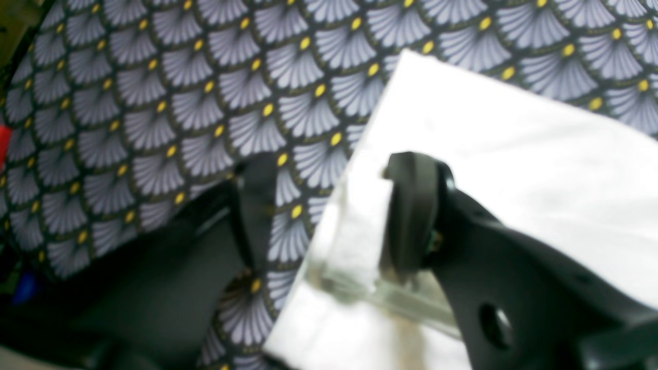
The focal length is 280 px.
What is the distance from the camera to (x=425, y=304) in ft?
0.383

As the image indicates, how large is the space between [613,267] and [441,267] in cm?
8.3

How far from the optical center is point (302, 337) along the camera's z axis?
0.408 feet

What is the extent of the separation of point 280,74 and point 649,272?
0.185 metres

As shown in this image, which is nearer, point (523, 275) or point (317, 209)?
point (523, 275)

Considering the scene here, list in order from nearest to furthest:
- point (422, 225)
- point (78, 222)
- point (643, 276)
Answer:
point (422, 225) < point (643, 276) < point (78, 222)

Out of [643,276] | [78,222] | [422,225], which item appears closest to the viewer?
[422,225]

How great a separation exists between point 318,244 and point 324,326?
3.6 centimetres

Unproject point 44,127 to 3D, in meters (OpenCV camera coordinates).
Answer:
(-0.174, -0.036, 0.164)

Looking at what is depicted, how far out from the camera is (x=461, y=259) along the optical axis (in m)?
0.079

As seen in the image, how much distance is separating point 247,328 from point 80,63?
0.610ft

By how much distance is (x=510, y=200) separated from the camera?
0.402 feet

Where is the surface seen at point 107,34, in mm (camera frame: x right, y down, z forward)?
(-139, -94, 168)

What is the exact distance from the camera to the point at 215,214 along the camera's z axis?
0.256 feet

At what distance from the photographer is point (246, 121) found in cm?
14.6

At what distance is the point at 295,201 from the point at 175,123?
3.19 inches

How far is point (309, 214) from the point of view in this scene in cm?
13.4

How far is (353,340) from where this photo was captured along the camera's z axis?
12.1 cm

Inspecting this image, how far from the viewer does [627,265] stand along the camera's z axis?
0.363ft

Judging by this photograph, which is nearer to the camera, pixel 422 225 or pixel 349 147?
pixel 422 225

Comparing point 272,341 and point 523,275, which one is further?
point 272,341

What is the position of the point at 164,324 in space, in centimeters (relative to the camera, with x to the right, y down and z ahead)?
(-3.7, 3.0, 6.1)

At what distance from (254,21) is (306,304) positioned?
152mm
